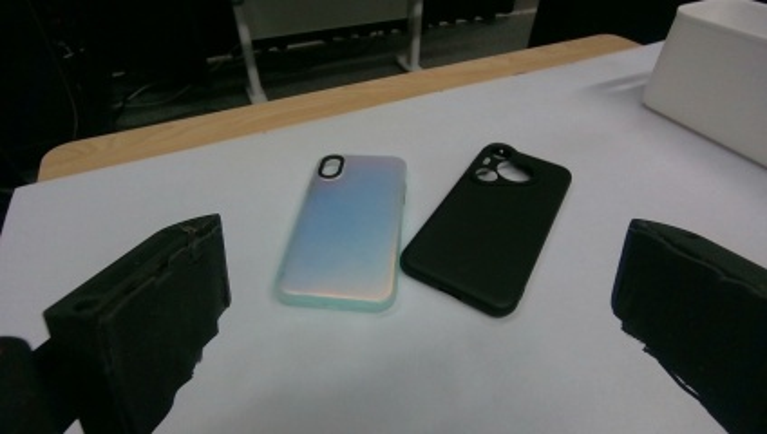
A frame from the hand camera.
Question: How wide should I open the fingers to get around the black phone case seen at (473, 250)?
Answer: 7.4 centimetres

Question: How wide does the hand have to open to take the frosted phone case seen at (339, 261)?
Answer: 7.1 centimetres

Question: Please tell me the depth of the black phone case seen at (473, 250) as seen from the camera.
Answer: 25.8 centimetres

